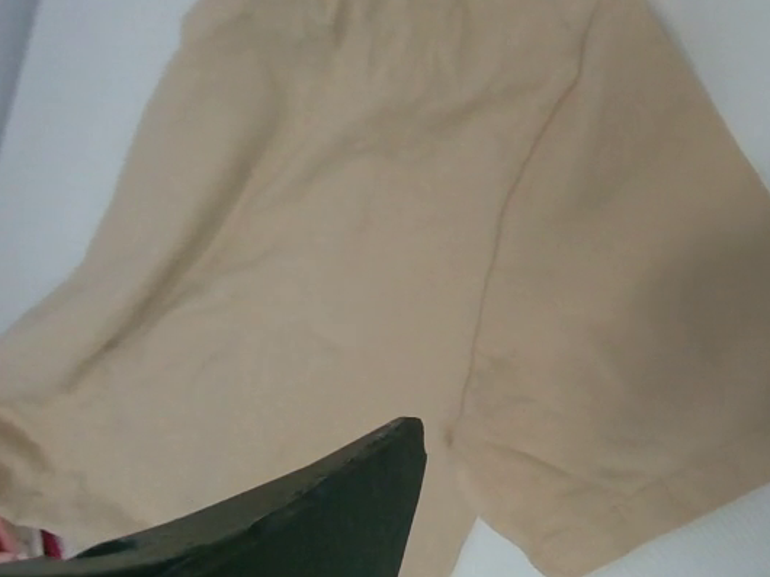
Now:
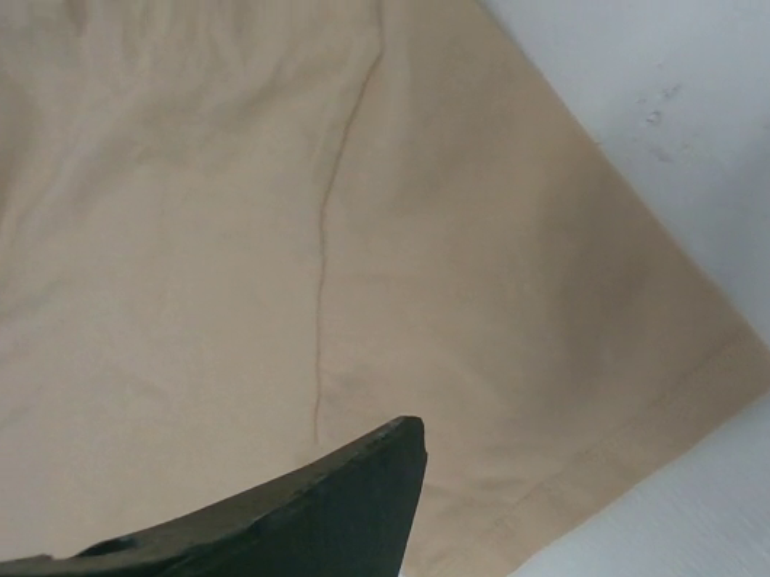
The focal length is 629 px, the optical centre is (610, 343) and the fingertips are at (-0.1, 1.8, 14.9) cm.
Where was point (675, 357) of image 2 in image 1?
out of view
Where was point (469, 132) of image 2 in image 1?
[644, 153]
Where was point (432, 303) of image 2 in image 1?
[585, 300]
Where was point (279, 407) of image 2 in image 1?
[434, 377]
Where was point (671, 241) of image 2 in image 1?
out of view
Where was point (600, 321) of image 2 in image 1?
[738, 334]
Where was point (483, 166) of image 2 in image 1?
[651, 183]
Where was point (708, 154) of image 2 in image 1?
out of view
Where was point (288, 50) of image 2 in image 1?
[498, 71]
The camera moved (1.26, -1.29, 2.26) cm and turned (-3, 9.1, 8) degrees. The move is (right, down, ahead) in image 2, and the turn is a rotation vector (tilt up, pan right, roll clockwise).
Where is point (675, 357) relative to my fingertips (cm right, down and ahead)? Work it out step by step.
Match in image 1: out of view, so can't triangulate
Depth: about 22.3 cm
Right of the camera = (x - centre x) * depth / focal length = (675 - 610) * 22.3 / 629 = 2.3 cm
Down from the camera = (y - centre y) * depth / focal length = (357 - 343) * 22.3 / 629 = 0.5 cm
From the fingertips = (right, down, depth) - fingertips = (2.3, 0.5, 22.3) - (-0.1, 1.8, 14.9) = (2.4, -1.3, 7.4) cm
Between the fingers? no
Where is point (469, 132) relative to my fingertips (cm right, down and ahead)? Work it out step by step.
Match in image 1: (644, 153)
Lens distortion: small
Corrected for the turn = (644, 153) rotated by (3, -9.1, -8) degrees = (514, 119)
Disparity in x = 514 - 469 = 45 px
Pixels from centre = 514 - 610 = -96 px
Depth = (focal length * move right - pixels from centre * move ahead) / disparity = (629 * 1.26 - (-96) * 2.26) / 45 = (792.54 - (-216.96)) / 45 = 1009.5 / 45 = 22.4 cm
Right of the camera = (x - centre x) * depth / focal length = (469 - 610) * 22.4 / 629 = -5.0 cm
Down from the camera = (y - centre y) * depth / focal length = (132 - 343) * 22.4 / 629 = -7.5 cm
From the fingertips = (right, down, depth) - fingertips = (-5.0, -7.5, 22.4) - (-0.1, 1.8, 14.9) = (-4.9, -9.3, 7.5) cm
Between the fingers? no
